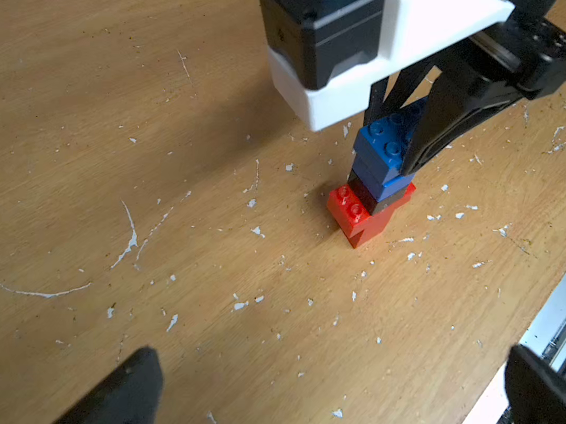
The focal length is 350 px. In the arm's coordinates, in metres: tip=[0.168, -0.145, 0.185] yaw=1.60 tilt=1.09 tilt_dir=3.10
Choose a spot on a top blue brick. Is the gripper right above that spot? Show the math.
Top blue brick: pixel (384, 142)
Spot straight below the gripper: (291, 402)
Offset right in the picture ≈ 0.044 m
Offset up in the picture ≈ 0.118 m
Picture right, in the arm's axes = (cos(yaw), sin(yaw)) = (cos(1.60), sin(1.60)) = (-0.029, 1.000)
Picture up, in the arm's axes = (-sin(yaw), cos(yaw)) = (-1.000, -0.029)
Move = offset right · picture right + offset up · picture up = 0.044 · (-0.029, 1.000) + 0.118 · (-1.000, -0.029) = (-0.119, 0.041) m
Target = tip + move = (0.168, -0.145) + (-0.119, 0.041) = (0.049, -0.104) m
Length of the move = √((-0.119)² + 0.041²) = 0.126 m
Lined up (within 0.02 m)? 0.126 ≥ 0.02, so no
